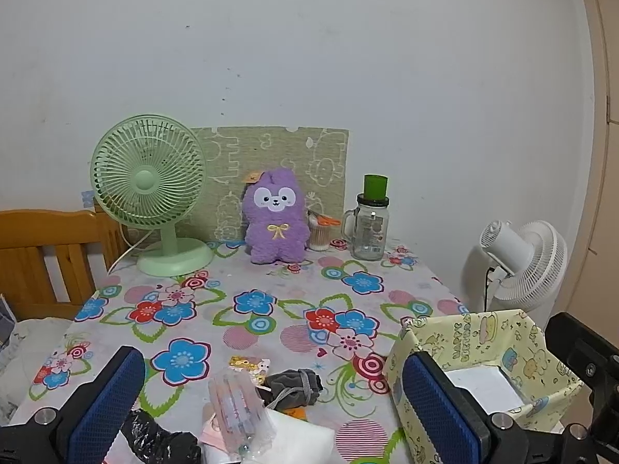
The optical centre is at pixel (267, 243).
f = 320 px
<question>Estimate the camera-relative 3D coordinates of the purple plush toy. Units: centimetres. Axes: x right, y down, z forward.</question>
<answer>0.2, -12.4, 69.1</answer>
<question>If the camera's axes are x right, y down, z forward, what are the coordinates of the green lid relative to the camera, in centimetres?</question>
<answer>21.9, -16.4, 65.2</answer>
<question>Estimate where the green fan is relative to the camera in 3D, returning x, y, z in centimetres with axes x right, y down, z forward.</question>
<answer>-21.7, -16.3, 50.3</answer>
